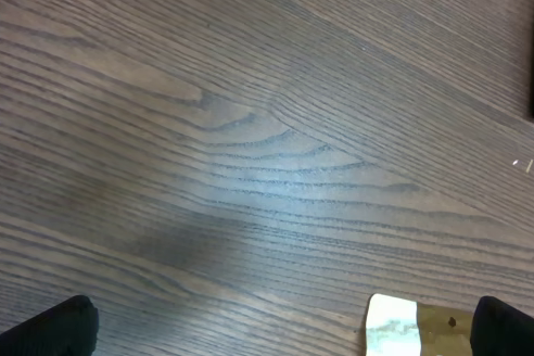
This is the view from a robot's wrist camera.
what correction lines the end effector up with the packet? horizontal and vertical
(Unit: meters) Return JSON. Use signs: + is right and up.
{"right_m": 0.110, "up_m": -0.153}
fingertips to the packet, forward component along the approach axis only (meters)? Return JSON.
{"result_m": 0.132}
